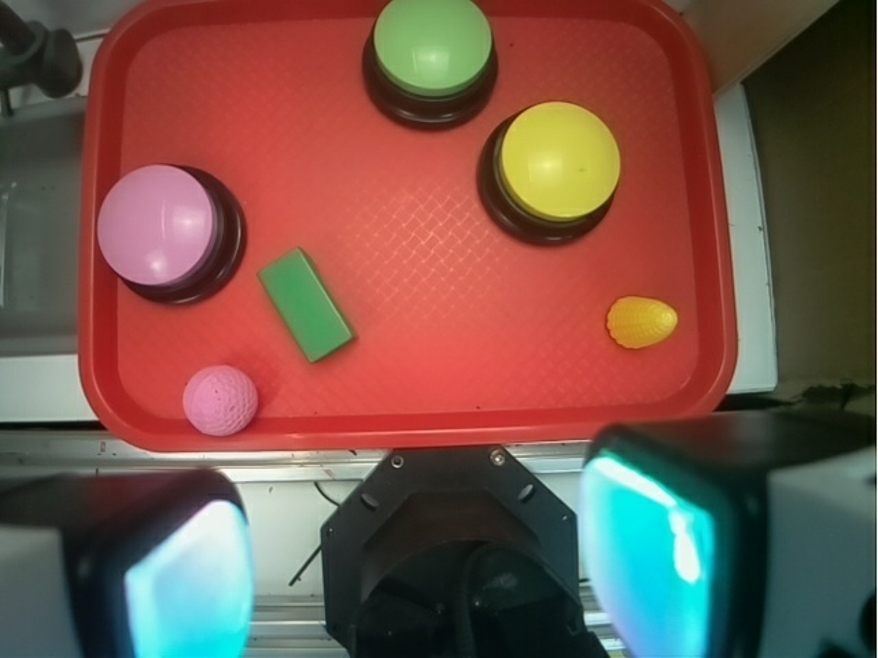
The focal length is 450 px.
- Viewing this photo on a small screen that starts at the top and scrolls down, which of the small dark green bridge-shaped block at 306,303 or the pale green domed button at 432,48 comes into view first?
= the pale green domed button
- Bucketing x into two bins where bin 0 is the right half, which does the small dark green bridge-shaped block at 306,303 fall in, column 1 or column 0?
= column 1
